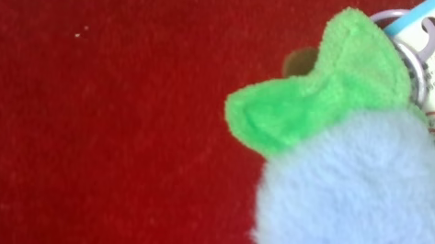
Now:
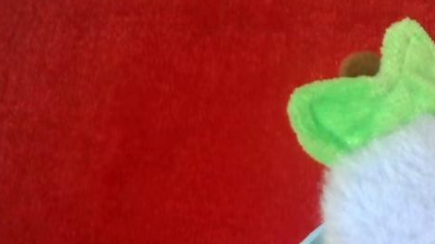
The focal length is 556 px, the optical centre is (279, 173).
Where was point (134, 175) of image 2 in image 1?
out of view
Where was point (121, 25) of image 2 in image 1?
out of view
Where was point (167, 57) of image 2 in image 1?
out of view
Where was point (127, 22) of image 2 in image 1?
out of view
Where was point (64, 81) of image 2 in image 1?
out of view
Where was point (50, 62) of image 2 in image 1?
out of view
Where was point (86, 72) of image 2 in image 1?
out of view
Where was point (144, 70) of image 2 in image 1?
out of view
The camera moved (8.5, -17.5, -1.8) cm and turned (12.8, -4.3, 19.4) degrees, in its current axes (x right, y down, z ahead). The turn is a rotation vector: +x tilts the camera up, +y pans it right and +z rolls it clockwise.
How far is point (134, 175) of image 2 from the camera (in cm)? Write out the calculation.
Same point in image 1: out of view, so can't triangulate
Depth: about 25.3 cm
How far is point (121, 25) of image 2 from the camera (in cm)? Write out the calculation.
Same point in image 1: out of view, so can't triangulate
Depth: about 28.9 cm
